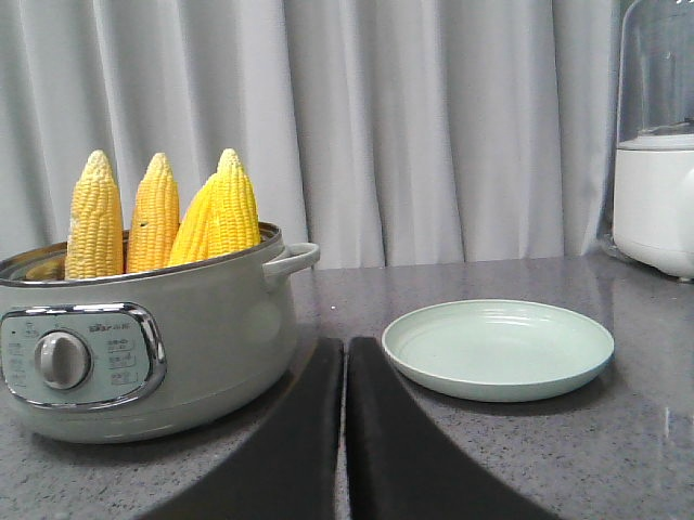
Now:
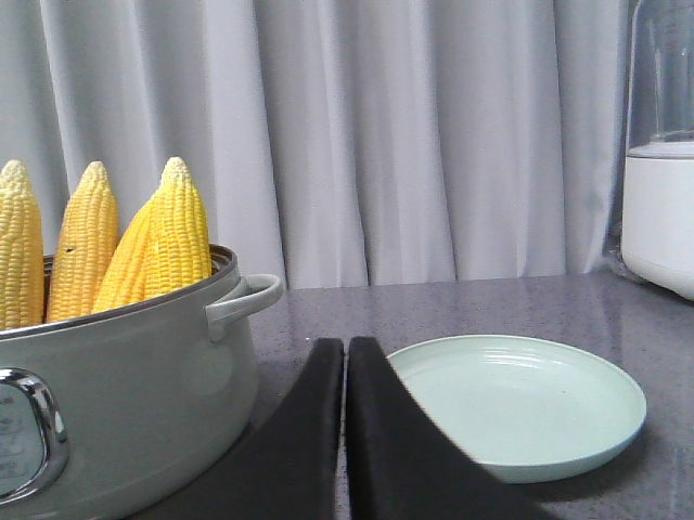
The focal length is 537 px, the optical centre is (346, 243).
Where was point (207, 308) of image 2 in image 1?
[263, 265]
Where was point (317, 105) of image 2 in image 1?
[339, 104]
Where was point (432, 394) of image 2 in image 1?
[440, 345]
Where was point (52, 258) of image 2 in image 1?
[128, 231]
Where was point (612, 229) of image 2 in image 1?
[605, 215]
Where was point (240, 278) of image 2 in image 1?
[284, 247]
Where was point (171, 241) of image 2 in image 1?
[229, 216]
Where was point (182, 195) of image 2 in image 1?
[236, 179]
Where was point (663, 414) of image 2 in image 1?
[631, 358]
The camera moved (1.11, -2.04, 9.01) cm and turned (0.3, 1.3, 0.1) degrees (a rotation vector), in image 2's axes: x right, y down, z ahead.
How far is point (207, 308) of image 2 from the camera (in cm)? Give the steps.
In image 1: (263, 265)
Lens distortion: small
Corrected for the turn = (263, 265) rotated by (-0.3, -1.3, -0.1) degrees = (250, 268)
Shift in x = 250 - 207 = 43 px
Pixels from centre = 250 - 346 = -96 px
Depth = (focal length * move right - pixels from centre * move ahead) / shift = (537 * 1.11 - (-96) * 9.01) / 43 = (596.07 - (-864.96)) / 43 = 1461.03 / 43 = 34.0 cm
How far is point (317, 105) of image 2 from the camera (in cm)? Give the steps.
In image 1: (339, 104)
Lens distortion: small
Corrected for the turn = (339, 104) rotated by (-0.3, -1.3, -0.1) degrees = (327, 107)
Shift in x = 327 - 317 = 10 px
Pixels from centre = 327 - 346 = -19 px
Depth = (focal length * move right - pixels from centre * move ahead) / shift = (537 * 1.11 - (-19) * 9.01) / 10 = (596.07 - (-171.19)) / 10 = 767.26 / 10 = 76.7 cm
